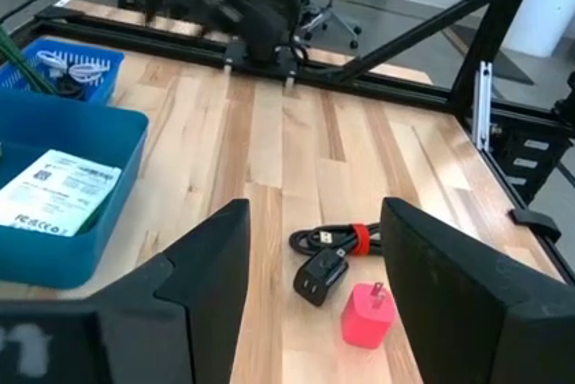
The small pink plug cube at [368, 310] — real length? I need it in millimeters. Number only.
56
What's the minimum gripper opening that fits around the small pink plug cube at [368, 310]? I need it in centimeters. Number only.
3.7
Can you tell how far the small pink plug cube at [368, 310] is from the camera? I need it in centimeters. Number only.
35.5
